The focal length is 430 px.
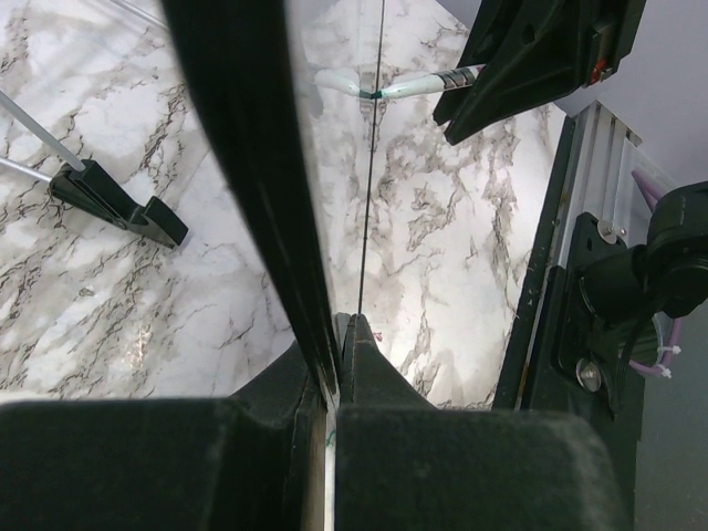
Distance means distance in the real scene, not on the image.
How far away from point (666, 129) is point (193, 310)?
2.094 feet

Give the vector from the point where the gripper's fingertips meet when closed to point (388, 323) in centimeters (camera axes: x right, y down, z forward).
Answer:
(3.0, 2.0, 17.0)

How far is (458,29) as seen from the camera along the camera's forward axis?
0.511 m

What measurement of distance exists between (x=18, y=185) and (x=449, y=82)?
0.250m

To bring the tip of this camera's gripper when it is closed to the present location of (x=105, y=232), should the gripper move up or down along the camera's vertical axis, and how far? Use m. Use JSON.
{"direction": "up", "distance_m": 0.041}

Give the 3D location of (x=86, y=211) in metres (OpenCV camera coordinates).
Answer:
(-0.157, -0.034, 0.250)

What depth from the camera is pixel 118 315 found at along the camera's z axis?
0.792 feet

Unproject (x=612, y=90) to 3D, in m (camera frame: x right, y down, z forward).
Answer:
(0.341, -0.241, 0.572)

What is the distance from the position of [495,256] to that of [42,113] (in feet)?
1.169

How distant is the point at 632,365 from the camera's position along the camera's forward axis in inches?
16.54

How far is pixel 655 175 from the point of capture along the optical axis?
599 mm

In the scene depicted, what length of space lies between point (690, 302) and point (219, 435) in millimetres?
395

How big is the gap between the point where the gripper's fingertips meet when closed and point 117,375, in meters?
0.152

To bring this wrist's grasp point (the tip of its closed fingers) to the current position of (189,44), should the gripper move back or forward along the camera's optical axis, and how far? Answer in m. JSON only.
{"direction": "back", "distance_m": 0.107}

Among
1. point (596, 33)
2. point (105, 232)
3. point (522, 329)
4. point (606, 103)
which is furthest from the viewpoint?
point (606, 103)

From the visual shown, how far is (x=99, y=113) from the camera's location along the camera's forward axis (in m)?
0.279

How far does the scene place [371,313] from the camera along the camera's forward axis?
31.6 cm

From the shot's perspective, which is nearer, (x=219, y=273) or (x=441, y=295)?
(x=219, y=273)

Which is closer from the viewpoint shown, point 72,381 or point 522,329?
point 72,381

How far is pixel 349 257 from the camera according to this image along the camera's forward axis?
31.6 centimetres

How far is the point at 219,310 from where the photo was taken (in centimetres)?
26.8

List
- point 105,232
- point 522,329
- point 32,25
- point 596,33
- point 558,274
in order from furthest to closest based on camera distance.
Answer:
point 558,274, point 522,329, point 32,25, point 105,232, point 596,33

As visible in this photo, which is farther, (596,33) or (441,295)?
(441,295)

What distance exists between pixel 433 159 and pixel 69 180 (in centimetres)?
29.3

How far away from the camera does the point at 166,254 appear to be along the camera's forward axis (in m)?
0.266

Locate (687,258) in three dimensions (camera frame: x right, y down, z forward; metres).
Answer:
(0.243, -0.009, 0.315)

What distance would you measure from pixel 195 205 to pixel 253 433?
27.1cm
